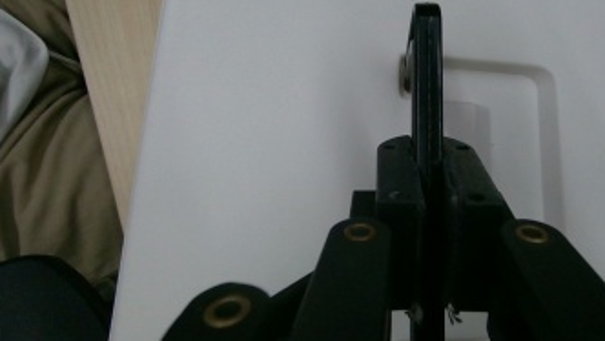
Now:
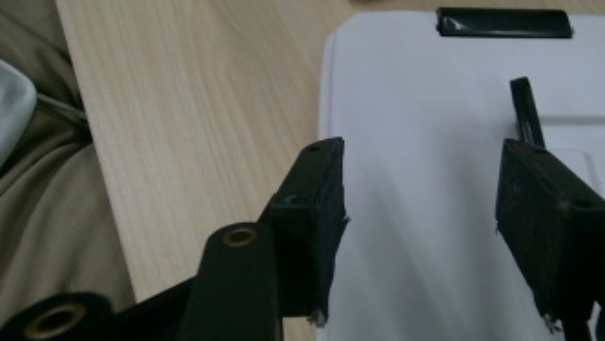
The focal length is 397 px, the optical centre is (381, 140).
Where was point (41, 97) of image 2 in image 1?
[52, 54]
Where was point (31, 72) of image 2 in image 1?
[43, 32]
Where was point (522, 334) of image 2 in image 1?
hidden
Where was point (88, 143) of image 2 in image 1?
[88, 91]
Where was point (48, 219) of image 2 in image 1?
[61, 151]
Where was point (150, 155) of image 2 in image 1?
[131, 123]
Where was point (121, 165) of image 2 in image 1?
[111, 128]
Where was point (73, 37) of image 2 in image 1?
[78, 30]
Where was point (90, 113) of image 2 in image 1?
[90, 90]
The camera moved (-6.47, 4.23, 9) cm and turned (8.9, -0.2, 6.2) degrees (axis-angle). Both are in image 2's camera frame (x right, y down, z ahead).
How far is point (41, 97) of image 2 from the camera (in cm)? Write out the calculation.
Match in image 1: (52, 54)
Lens distortion: small
Corrected for the turn = (52, 54) rotated by (-8.9, 0.2, -6.2) degrees = (55, 152)
Parallax in y = 152 - 97 = 55 px
Pixels from centre = 152 - 140 = 12 px
Depth = (focal length * move down - pixels from centre * move ahead) / parallax = (397 * 4.23 - 12 * 9) / 55 = (1679.31 - 108) / 55 = 1571.31 / 55 = 28.6 cm
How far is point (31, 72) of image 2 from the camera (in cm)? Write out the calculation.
Match in image 1: (43, 32)
Lens distortion: small
Corrected for the turn = (43, 32) rotated by (-8.9, 0.2, -6.2) degrees = (47, 132)
Parallax in y = 132 - 72 = 60 px
Pixels from centre = 132 - 140 = -8 px
Depth = (focal length * move down - pixels from centre * move ahead) / parallax = (397 * 4.23 - (-8) * 9) / 60 = (1679.31 - (-72)) / 60 = 1751.31 / 60 = 29.2 cm
